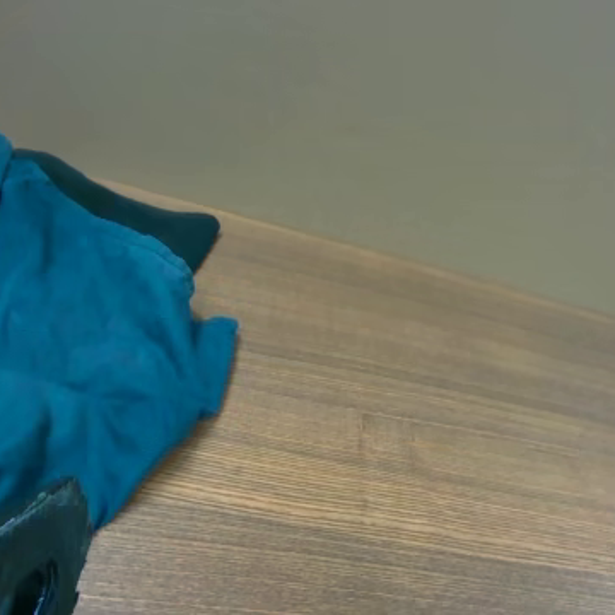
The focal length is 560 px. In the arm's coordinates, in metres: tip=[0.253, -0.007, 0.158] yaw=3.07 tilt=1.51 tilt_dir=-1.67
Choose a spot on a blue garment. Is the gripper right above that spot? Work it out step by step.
Blue garment: pixel (21, 364)
Spot straight below the gripper: below the picture
Gap right in the picture ~ -0.149 m
Gap up in the picture ~ 0.188 m
Picture right, in the arm's axes = (cos(yaw), sin(yaw)) = (cos(3.07), sin(3.07)) = (-0.997, 0.072)
Picture up, in the arm's axes = (-sin(yaw), cos(yaw)) = (-0.072, -0.997)
Move = gap right * picture right + gap up * picture up = -0.149 * (-0.997, 0.072) + 0.188 * (-0.072, -0.997) = (0.135, -0.198) m
New position = tip + move = (0.253, -0.007) + (0.135, -0.198) = (0.388, -0.205) m
Distance to move = sqrt(0.135**2 + (-0.198)**2) = 0.240 m
Lined up (within 0.02 m)? 0.240 >= 0.02, so no
